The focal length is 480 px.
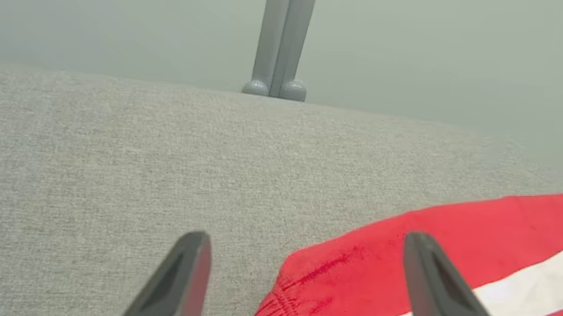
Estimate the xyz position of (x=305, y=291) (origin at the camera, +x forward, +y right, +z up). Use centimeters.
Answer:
(19.7, 1.0, -5.6)

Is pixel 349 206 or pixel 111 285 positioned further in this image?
pixel 349 206

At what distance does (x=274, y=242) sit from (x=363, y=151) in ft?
0.477

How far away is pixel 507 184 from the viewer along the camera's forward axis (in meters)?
0.389

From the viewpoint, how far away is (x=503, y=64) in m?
0.831

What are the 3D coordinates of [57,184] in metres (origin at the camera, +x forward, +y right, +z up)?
(0.266, -0.123, -0.015)

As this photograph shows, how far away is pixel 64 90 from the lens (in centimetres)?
36.2

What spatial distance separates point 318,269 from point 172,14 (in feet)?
1.836

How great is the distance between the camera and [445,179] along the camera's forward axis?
0.370m

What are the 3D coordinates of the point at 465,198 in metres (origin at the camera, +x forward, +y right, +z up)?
(0.350, 0.135, -0.030)

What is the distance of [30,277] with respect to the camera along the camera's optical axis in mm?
212

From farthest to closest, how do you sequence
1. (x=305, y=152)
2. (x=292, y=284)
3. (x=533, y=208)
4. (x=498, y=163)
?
1. (x=498, y=163)
2. (x=305, y=152)
3. (x=533, y=208)
4. (x=292, y=284)

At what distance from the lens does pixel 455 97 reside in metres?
0.856

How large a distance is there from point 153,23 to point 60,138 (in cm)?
42.1

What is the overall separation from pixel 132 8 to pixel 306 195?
0.474 metres

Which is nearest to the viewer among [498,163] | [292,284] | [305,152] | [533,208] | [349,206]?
[292,284]

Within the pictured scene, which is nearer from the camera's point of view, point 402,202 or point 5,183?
point 5,183

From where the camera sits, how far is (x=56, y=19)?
66.2cm

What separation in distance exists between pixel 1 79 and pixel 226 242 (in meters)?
0.221

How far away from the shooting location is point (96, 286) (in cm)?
21.6

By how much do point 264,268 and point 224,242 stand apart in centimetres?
2.6

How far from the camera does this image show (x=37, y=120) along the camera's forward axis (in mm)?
317

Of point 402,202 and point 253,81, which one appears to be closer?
point 402,202
